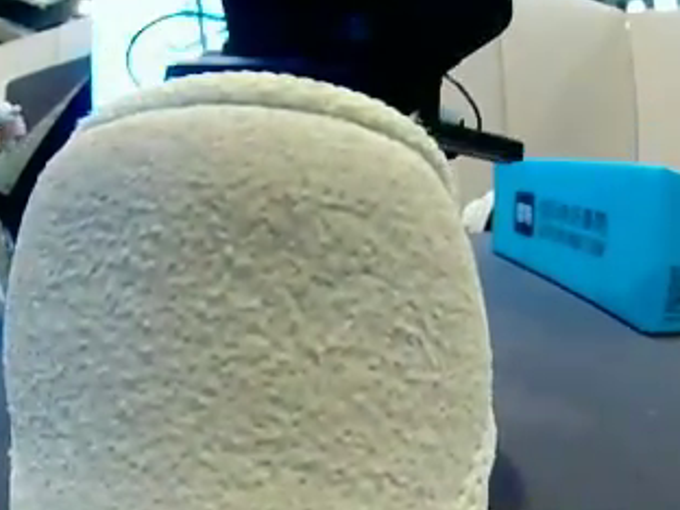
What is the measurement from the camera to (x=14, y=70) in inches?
79.66

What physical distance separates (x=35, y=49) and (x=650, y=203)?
2821 millimetres

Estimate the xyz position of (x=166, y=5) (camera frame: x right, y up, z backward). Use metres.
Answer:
(-0.640, 1.042, -1.566)

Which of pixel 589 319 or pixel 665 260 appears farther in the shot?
pixel 589 319

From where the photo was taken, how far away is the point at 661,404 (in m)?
0.219

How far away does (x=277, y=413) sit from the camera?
4.5 centimetres

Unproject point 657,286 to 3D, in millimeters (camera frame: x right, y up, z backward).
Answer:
(276, -12, -329)

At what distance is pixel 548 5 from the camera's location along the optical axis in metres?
1.847

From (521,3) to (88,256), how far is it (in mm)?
2365

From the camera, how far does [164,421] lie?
0.043 m

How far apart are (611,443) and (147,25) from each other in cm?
193.2

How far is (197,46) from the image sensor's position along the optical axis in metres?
1.617

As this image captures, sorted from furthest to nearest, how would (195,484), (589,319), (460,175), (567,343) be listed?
(460,175) → (589,319) → (567,343) → (195,484)

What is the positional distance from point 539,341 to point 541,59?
2042mm

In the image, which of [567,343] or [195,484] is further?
[567,343]

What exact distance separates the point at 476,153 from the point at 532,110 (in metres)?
2.084

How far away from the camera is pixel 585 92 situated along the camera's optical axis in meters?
1.928

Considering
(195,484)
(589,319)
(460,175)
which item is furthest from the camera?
(460,175)

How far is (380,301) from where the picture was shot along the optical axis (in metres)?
0.051

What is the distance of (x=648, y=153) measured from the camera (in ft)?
6.387

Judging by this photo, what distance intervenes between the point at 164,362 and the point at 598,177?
1.534 feet

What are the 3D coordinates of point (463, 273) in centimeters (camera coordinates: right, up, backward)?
(1.6, -0.2, -5.8)

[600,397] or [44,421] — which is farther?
[600,397]
